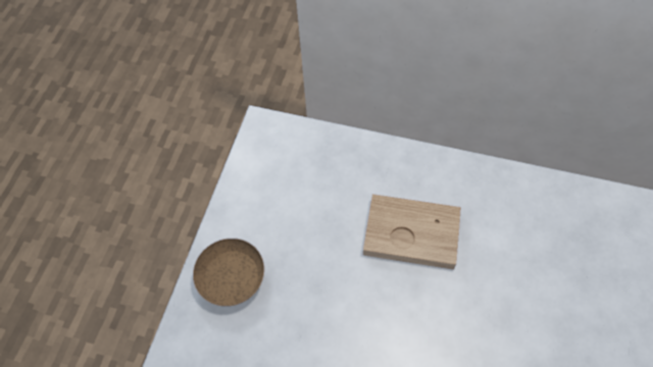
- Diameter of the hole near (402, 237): 4.0 cm
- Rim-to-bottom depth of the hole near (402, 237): 0.9 cm
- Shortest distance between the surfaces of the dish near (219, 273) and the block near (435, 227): 15.5 cm
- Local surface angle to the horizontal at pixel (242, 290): 1 degree
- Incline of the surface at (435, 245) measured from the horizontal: 0 degrees
